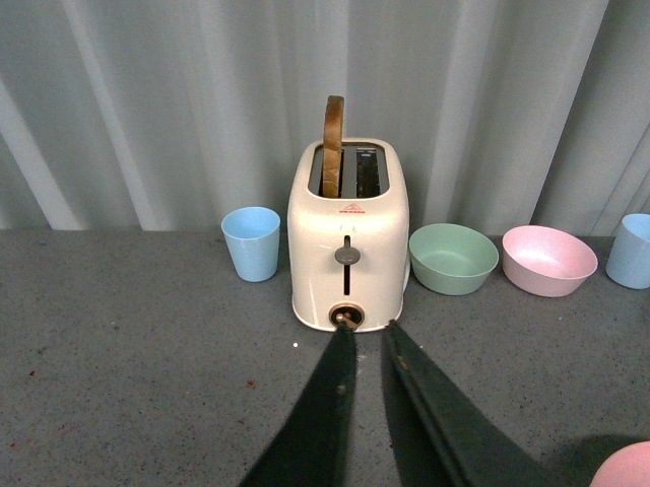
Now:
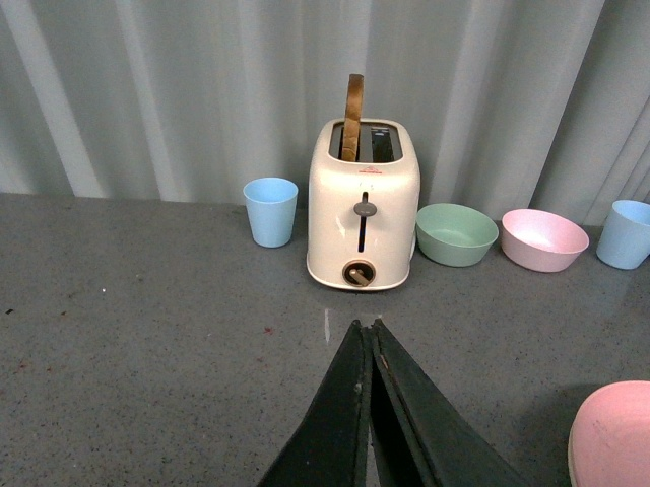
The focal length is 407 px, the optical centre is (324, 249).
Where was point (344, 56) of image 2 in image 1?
[323, 72]
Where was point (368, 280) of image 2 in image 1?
[356, 323]
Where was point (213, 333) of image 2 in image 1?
[192, 390]
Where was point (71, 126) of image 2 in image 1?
[37, 159]
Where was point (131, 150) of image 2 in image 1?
[105, 179]
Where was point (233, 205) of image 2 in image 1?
[216, 232]
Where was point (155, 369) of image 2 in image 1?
[128, 439]
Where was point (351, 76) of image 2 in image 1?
[330, 99]
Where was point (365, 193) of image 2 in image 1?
[346, 236]
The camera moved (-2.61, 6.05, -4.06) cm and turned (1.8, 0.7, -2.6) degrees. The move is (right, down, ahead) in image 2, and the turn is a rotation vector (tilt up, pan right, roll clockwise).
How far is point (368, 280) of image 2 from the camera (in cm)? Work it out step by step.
Same point in image 1: (356, 323)
Lens distortion: small
Corrected for the turn = (356, 323) rotated by (-1.8, -0.7, 2.6) degrees = (347, 337)
Parallax in y = 337 - 280 = 57 px
Pixels from centre = 337 - 249 = 88 px
Depth = (focal length * move down - pixels from centre * move ahead) / parallax = (407 * 6.05 - 88 * (-4.06)) / 57 = (2462.35 - (-357.28)) / 57 = 2819.63 / 57 = 49.5 cm
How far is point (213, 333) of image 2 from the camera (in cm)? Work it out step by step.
Same point in image 1: (192, 390)
Lens distortion: small
Corrected for the turn = (192, 390) rotated by (-1.8, -0.7, 2.6) degrees = (178, 399)
Parallax in y = 399 - 333 = 66 px
Pixels from centre = 399 - 249 = 150 px
Depth = (focal length * move down - pixels from centre * move ahead) / parallax = (407 * 6.05 - 150 * (-4.06)) / 66 = (2462.35 - (-609)) / 66 = 3071.35 / 66 = 46.5 cm
